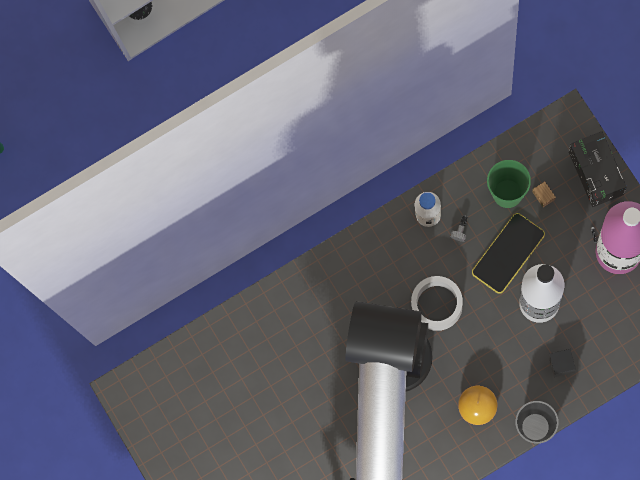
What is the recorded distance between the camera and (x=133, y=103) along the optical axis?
15.273 feet

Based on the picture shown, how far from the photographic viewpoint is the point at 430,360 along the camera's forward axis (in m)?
3.730

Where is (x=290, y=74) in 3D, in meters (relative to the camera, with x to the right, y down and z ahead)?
(-0.053, -0.295, 3.551)

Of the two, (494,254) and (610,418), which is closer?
(494,254)

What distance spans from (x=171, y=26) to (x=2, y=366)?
0.883 metres

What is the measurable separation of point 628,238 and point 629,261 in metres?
0.142

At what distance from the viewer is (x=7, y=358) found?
14.935ft

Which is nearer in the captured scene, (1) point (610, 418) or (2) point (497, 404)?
(2) point (497, 404)

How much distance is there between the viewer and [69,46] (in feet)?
15.404

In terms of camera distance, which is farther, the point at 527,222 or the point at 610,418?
the point at 610,418

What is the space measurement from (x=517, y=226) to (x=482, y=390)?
0.332 meters

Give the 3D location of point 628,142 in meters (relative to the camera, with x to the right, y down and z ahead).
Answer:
(0.704, -0.223, 4.552)

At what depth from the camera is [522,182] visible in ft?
12.402

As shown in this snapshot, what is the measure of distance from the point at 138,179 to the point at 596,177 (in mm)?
858

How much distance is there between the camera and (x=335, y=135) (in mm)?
4075

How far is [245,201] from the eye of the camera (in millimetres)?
4146

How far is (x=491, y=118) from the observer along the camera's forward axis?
458.7 cm

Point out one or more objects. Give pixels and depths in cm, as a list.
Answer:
- bottle [620,239]: 353.0 cm
